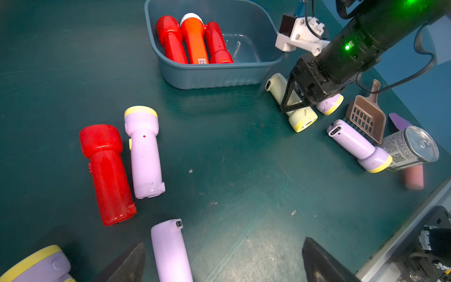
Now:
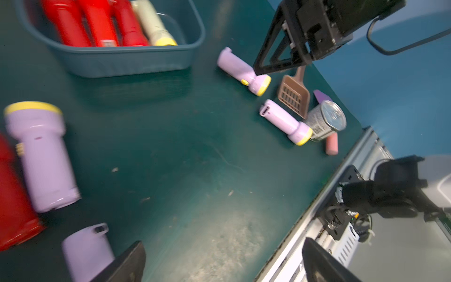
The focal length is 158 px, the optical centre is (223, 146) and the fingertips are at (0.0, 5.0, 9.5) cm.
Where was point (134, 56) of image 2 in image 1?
[222, 72]
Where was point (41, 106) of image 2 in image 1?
[148, 110]
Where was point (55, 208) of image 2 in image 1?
[147, 197]
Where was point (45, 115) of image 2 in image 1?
[150, 118]
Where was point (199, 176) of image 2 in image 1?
[262, 189]
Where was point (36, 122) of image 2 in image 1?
[145, 123]
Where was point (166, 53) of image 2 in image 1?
[248, 69]
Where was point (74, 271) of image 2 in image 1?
[158, 257]
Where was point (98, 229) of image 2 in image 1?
[178, 223]
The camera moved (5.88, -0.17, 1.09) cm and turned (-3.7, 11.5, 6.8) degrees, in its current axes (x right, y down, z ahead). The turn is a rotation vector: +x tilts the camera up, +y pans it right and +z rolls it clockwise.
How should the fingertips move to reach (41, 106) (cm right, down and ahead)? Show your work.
Same point in image 1: (148, 110)
Lens distortion: small
With the camera's turn undone = (148, 110) rotated by (3.7, -11.5, -6.8) degrees = (97, 106)
Shift in x = 97 − 41 = 56 px
Pixels from centre = 97 − 223 = -126 px
Depth = (focal length × move right − pixels from centre × move ahead) ÷ shift = (158 × 5.88 − (-126) × 1.09) ÷ 56 = (929.04 − (-137.34)) ÷ 56 = 1066.38 ÷ 56 = 19.0 cm
Right of the camera ≈ -22.0 cm
Down from the camera ≈ -4.7 cm
From the fingertips = (right, down, depth) − fingertips = (-22.0, -4.7, 19.0) − (0.0, 5.0, 9.5) = (-22.0, -9.7, 9.5) cm
Between the fingers? no
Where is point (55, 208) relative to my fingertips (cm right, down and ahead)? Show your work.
Same point in image 1: (147, 197)
Lens distortion: small
With the camera's turn undone = (147, 197) rotated by (3.7, -11.5, -6.8) degrees = (113, 203)
Shift in x = 113 − 55 = 58 px
Pixels from centre = 113 − 223 = -110 px
Depth = (focal length × move right − pixels from centre × move ahead) ÷ shift = (158 × 5.88 − (-110) × 1.09) ÷ 58 = (929.04 − (-119.9)) ÷ 58 = 1048.94 ÷ 58 = 18.1 cm
Right of the camera ≈ -19.4 cm
Down from the camera ≈ 6.6 cm
From the fingertips = (right, down, depth) − fingertips = (-19.4, 6.6, 18.1) − (0.0, 5.0, 9.5) = (-19.4, 1.6, 8.6) cm
Between the fingers? no
